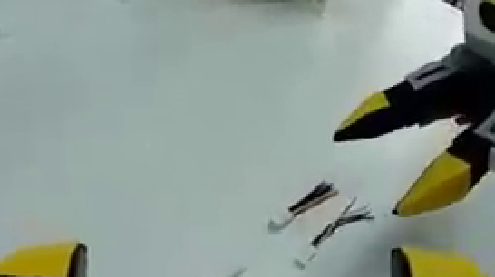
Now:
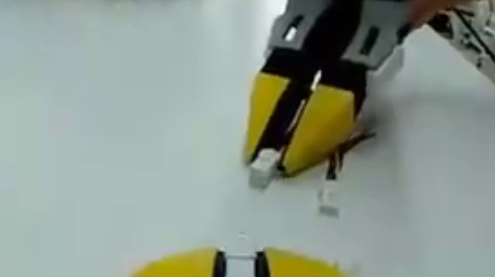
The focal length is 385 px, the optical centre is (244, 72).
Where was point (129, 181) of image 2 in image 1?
[197, 194]
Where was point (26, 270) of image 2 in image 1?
[120, 232]
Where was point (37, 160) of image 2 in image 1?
[143, 159]
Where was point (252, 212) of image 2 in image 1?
[260, 241]
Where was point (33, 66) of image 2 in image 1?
[157, 66]
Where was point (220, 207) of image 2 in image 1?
[243, 230]
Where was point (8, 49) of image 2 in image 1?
[139, 40]
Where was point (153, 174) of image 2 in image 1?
[213, 194]
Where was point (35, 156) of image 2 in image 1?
[143, 156]
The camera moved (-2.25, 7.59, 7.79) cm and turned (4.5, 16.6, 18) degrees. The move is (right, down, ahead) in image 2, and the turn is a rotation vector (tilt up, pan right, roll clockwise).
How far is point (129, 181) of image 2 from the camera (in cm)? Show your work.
Same point in image 1: (197, 194)
Lens distortion: too large to triangulate
Depth by eye ≈ 16.3 cm
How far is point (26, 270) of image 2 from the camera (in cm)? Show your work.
Same point in image 1: (120, 232)
Lens distortion: too large to triangulate
Depth by eye ≈ 10.2 cm
